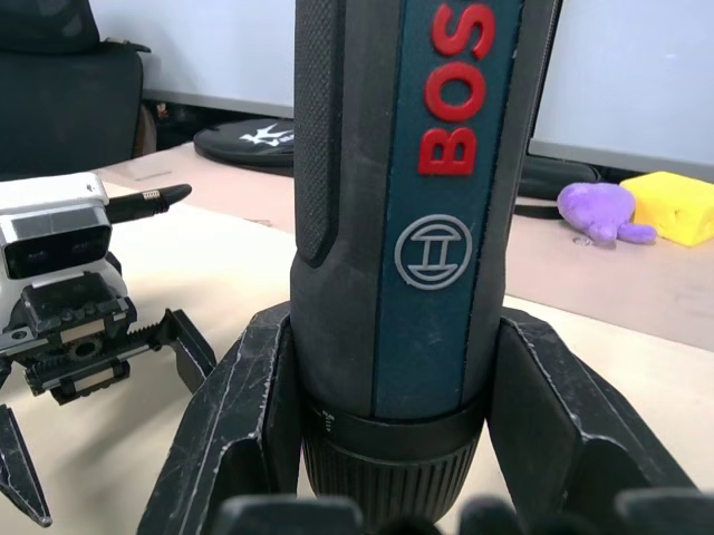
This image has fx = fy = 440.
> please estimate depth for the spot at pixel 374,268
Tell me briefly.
It's about 0.064 m away.
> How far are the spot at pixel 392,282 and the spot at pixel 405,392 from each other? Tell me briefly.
Around 0.019 m.
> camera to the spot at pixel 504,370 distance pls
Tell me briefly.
Around 0.077 m.
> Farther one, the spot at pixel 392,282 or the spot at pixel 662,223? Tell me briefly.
Farther: the spot at pixel 662,223
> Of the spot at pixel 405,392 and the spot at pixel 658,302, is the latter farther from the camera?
Yes
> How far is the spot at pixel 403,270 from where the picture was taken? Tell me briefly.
Maybe 0.064 m.
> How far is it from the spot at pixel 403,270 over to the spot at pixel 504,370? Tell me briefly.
Straight line: 0.029 m.
